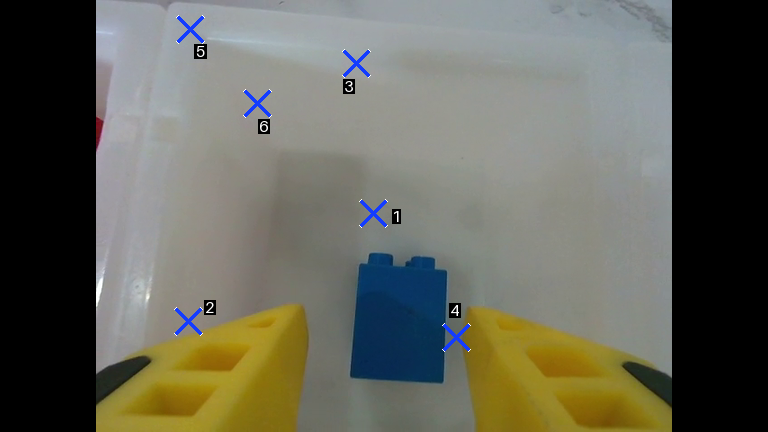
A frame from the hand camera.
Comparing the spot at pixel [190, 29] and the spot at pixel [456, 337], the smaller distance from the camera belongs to the spot at pixel [190, 29].
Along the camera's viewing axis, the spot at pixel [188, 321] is nine centimetres out.
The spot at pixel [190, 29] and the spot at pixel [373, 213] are ten centimetres apart.
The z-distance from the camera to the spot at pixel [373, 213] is sixteen centimetres.
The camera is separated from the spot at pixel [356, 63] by ten centimetres.
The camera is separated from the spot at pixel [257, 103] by eleven centimetres.
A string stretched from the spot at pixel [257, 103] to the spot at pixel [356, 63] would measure four centimetres.
